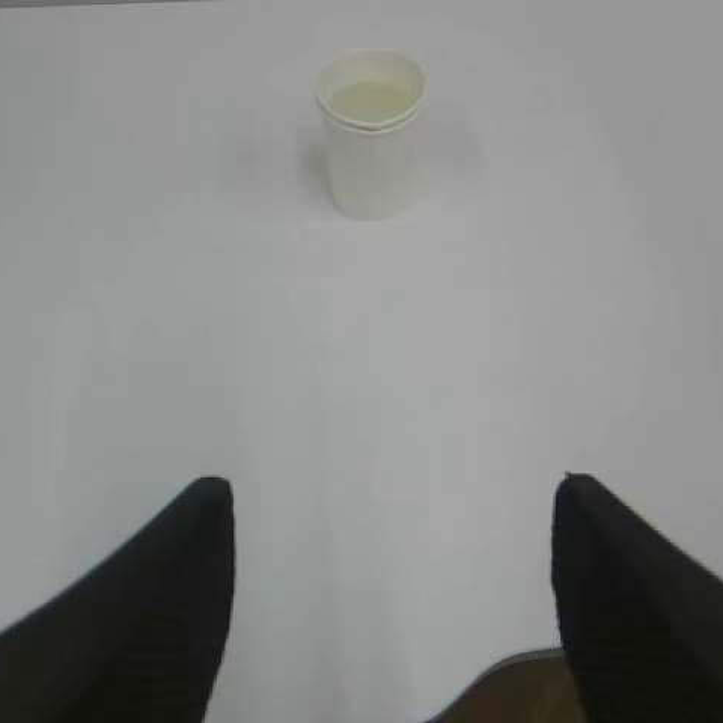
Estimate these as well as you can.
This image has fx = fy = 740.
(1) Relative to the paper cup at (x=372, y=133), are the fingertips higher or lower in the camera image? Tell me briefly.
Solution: The fingertips are lower in the camera image.
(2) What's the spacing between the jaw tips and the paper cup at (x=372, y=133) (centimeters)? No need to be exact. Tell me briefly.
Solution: The distance from the fingertips to the paper cup at (x=372, y=133) is 34 centimeters.
